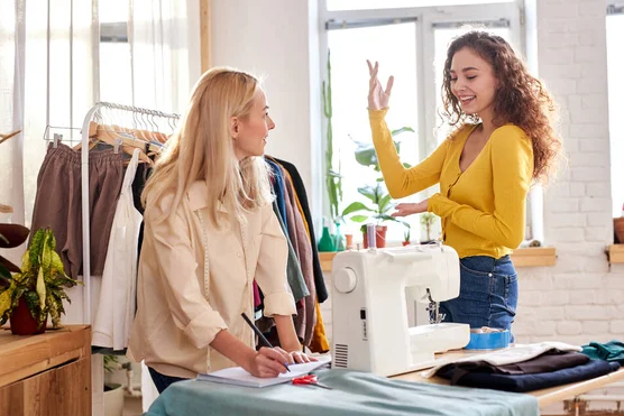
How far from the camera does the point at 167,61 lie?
3.98 meters

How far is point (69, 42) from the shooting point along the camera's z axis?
2.99 m

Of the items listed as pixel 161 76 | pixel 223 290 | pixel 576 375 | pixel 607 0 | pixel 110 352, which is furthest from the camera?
pixel 607 0

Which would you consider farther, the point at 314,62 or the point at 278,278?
the point at 314,62

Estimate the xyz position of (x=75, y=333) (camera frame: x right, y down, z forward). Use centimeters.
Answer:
(-65, 35, 226)

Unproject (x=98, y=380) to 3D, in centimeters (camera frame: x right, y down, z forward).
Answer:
(-71, 57, 271)

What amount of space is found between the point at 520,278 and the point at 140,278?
2.73 metres

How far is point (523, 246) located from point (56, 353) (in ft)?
9.84

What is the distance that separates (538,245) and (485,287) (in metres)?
2.22

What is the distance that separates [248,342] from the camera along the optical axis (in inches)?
86.1

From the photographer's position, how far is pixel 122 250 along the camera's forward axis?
2591mm

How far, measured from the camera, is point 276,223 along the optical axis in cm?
227

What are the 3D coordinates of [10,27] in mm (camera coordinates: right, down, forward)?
(-973, -583, 2646)

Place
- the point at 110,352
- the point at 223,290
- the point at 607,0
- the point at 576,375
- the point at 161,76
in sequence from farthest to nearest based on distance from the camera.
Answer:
1. the point at 607,0
2. the point at 161,76
3. the point at 110,352
4. the point at 223,290
5. the point at 576,375

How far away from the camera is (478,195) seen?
8.01ft

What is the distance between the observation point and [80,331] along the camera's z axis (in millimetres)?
2278

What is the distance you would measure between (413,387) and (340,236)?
3082 millimetres

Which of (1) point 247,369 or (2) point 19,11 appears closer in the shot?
(1) point 247,369

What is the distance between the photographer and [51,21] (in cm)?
288

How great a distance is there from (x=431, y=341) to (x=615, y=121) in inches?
131

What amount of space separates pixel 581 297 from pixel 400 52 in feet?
5.87

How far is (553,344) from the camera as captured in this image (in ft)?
5.96

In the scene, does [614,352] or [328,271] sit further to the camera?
[328,271]
